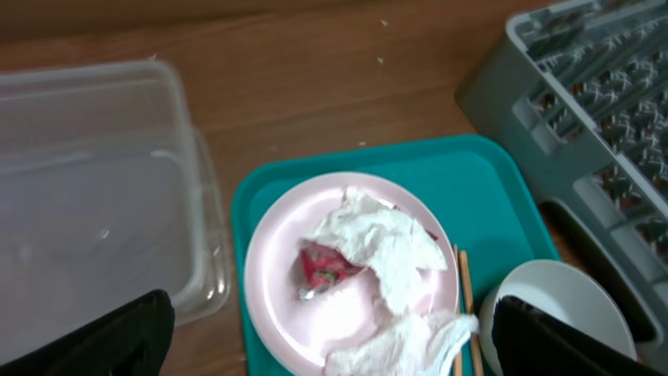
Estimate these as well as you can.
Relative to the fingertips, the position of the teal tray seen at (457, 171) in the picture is higher.
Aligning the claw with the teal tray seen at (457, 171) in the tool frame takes 13 cm to the right and 7 cm down.
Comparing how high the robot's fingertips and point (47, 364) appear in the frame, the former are higher.
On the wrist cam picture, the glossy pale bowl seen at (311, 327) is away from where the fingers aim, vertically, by 16 cm down.
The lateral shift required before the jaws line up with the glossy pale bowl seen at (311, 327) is 2 cm to the left.
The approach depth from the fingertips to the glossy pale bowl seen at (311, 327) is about 13 cm.
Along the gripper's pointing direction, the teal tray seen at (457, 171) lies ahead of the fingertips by 27 cm.
